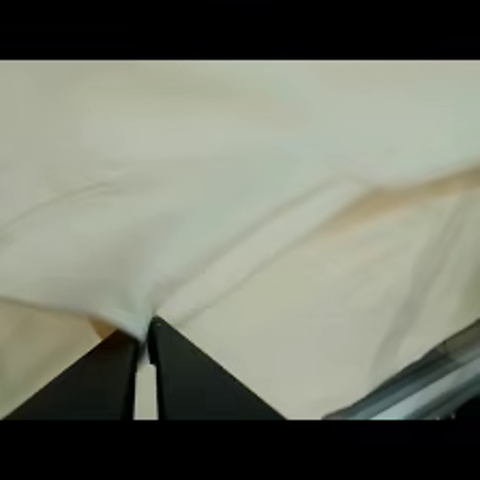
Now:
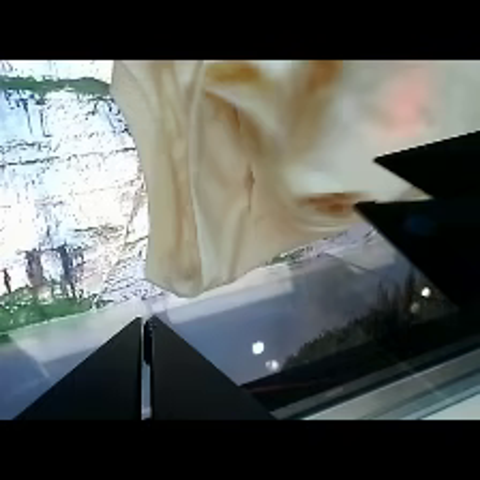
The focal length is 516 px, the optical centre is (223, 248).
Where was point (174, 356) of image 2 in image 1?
on the gripper
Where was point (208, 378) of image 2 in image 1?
on the gripper
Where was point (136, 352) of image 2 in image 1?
on the gripper
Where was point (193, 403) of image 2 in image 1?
on the gripper
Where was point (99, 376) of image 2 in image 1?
on the gripper
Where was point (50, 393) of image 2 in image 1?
on the gripper
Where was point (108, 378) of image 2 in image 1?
on the gripper
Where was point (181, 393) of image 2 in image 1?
on the gripper
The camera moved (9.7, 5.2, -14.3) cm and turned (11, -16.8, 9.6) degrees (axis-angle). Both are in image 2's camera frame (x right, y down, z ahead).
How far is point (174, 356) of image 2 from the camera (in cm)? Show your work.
In image 1: it moves with the camera, so can't triangulate
Depth by eye ≈ 12.8 cm
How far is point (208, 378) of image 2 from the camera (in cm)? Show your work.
In image 1: it moves with the camera, so can't triangulate
Depth by eye ≈ 11.7 cm
